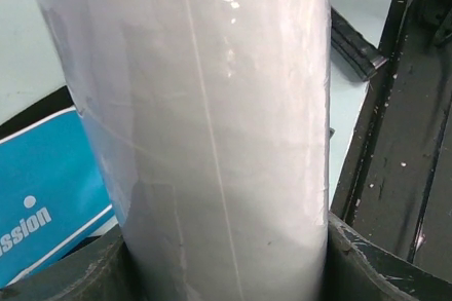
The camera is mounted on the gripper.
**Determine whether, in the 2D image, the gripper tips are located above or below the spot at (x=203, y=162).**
below

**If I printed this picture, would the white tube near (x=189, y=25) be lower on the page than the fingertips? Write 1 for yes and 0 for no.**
0

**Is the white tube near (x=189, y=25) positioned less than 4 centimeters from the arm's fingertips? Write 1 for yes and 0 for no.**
0

